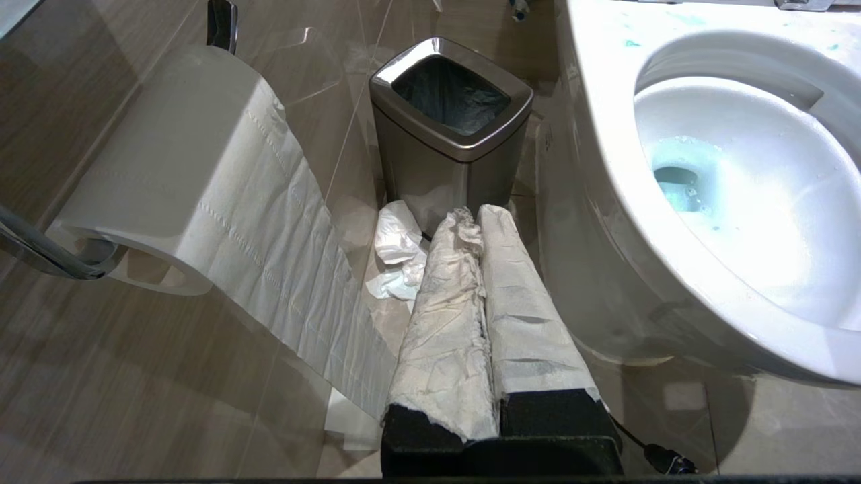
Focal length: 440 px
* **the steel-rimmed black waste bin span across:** 10 inches
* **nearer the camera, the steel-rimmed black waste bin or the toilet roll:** the toilet roll
